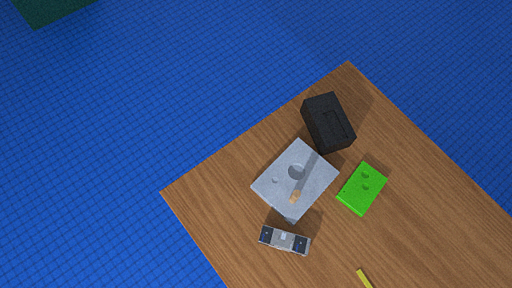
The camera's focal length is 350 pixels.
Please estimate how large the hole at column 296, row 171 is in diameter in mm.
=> about 40 millimetres
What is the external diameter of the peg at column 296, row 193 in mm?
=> about 17 millimetres
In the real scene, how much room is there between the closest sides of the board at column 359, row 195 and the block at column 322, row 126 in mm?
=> about 45 millimetres
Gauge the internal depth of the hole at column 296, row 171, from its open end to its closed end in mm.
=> about 12 millimetres
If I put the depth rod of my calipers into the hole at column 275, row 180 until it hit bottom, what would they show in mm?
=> about 3 millimetres
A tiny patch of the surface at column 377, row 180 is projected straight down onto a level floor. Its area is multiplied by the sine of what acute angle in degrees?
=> about 90°
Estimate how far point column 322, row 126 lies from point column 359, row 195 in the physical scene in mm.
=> about 176 millimetres
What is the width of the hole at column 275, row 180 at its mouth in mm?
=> about 15 millimetres
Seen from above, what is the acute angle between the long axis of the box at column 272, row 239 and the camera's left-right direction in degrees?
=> about 15°
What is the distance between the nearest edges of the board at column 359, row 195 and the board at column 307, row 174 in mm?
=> about 24 millimetres
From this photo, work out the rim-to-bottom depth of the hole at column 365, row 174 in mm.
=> about 6 millimetres
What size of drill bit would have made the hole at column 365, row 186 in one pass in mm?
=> about 17 millimetres
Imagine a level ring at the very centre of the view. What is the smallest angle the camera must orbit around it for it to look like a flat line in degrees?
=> about 67°
